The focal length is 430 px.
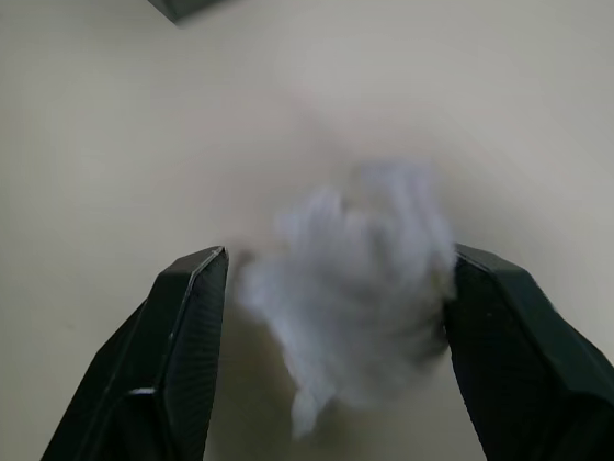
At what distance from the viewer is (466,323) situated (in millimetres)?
78

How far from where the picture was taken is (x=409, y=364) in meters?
0.086

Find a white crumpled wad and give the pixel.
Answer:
(362,282)

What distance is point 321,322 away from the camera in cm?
8.8

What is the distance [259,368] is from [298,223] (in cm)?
3.2

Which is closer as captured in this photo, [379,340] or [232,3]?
[379,340]

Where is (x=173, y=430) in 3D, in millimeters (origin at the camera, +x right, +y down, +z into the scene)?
(-19, 29, 61)

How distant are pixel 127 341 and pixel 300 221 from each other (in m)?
0.046

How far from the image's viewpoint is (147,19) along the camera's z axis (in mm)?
154

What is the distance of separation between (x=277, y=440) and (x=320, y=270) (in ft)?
0.112

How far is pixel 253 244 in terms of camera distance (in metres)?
0.102

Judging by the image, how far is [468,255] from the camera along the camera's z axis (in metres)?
0.082

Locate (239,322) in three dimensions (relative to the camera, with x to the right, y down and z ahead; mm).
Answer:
(-14, 20, 93)

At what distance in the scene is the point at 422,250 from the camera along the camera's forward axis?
0.086 metres

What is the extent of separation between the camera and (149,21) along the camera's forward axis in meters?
0.154

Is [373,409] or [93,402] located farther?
[373,409]

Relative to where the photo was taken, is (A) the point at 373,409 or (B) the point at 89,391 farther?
(A) the point at 373,409
